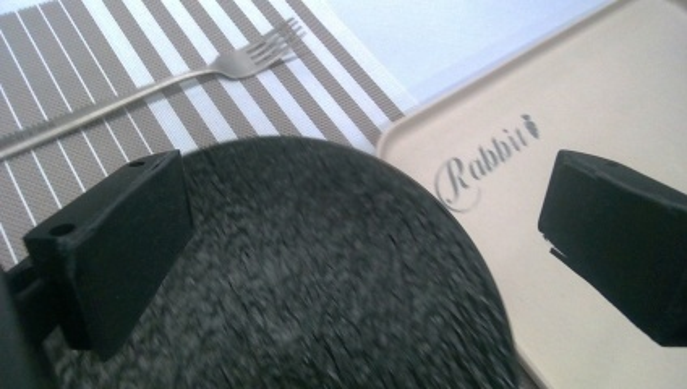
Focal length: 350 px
**Along the viewing direction, how far away is the beige tray at column 600, row 81 in inches? Format: JSON**
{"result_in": 10.6}

**Which one's further back, the dark speckled round plate at column 324, row 268 or the striped placemat at column 73, row 49? Format: JSON**
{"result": "striped placemat"}

**Answer this for the image: the silver fork at column 230, row 64 closer to the camera than the surface at column 637, row 21? Format: JSON**
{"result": true}

**Who's closer to the camera, the surface at column 409, row 49 or the surface at column 426, row 352? Format: JSON**
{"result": "surface at column 426, row 352"}

**Compared with the surface at column 214, row 88, is the surface at column 302, row 287 closer to the camera? Format: JSON**
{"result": true}

**How far is the surface at column 571, row 46 from me, looking through this camera in inches? Format: JSON**
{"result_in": 11.0}

